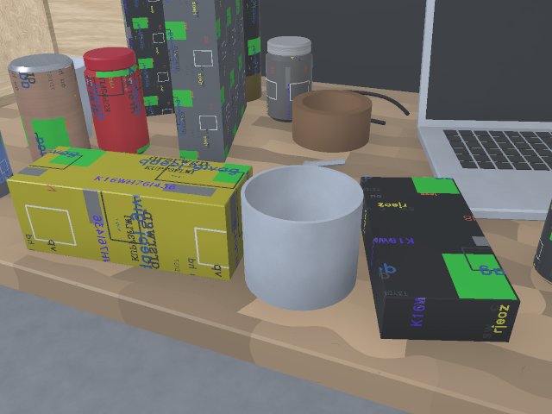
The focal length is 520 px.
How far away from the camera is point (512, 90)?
0.655 m

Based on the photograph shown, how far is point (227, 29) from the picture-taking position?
0.598 meters

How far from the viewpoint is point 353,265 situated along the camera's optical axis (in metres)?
0.391

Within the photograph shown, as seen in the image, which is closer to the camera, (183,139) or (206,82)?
(206,82)

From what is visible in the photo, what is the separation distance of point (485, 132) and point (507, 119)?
40mm

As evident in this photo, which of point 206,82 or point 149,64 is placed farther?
point 149,64

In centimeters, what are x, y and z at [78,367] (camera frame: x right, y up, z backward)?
(-48.8, -39.7, -127.3)

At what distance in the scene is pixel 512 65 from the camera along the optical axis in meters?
0.648

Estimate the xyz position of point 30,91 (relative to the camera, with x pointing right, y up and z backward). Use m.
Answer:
(-0.256, 0.120, -0.539)

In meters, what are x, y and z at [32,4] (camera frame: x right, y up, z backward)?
(-0.390, 0.323, -0.825)

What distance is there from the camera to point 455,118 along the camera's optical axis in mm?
668

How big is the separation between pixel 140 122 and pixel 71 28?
33.2cm

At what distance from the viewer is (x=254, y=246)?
37.6 cm

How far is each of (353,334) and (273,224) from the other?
96mm

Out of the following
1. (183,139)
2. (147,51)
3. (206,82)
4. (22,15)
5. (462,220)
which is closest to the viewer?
(462,220)

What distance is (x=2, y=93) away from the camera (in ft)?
2.633

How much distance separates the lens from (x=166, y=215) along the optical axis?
40.0 centimetres

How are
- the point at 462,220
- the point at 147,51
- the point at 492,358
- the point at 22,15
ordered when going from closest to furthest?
1. the point at 492,358
2. the point at 462,220
3. the point at 147,51
4. the point at 22,15

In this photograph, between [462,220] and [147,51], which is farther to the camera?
[147,51]

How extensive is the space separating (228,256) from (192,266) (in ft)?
0.114

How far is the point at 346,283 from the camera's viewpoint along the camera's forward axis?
0.391m

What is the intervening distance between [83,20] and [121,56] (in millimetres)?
312

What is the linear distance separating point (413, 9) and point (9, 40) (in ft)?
2.264
